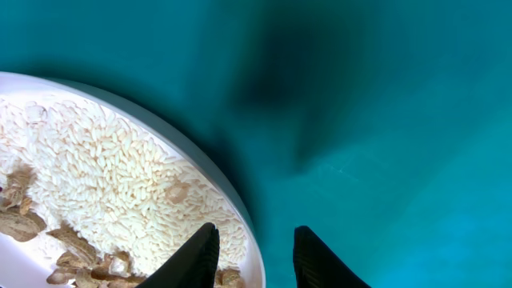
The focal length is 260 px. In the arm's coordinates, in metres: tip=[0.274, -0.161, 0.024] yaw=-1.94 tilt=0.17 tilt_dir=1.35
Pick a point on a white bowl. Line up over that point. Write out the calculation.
White bowl: at (24, 274)
Where the gripper would land: (265, 189)
Gap right in the picture ≈ -0.154 m
Gap up in the picture ≈ -0.080 m
Picture right, in the arm's axes = (cos(yaw), sin(yaw)) = (cos(-1.94), sin(-1.94)) = (-0.361, -0.933)
Picture up, in the arm's axes = (-sin(yaw), cos(yaw)) = (0.933, -0.361)
Move = gap right * picture right + gap up * picture up = -0.154 * (-0.361, -0.933) + (-0.080) * (0.933, -0.361) = (-0.019, 0.173) m
Goal = tip + move = (0.274, -0.161) + (-0.019, 0.173) = (0.255, 0.012) m
Distance to move = sqrt((-0.019)^2 + 0.173^2) = 0.174 m
Lined up to begin with (within 0.02 m)? 0.174 >= 0.02, so no
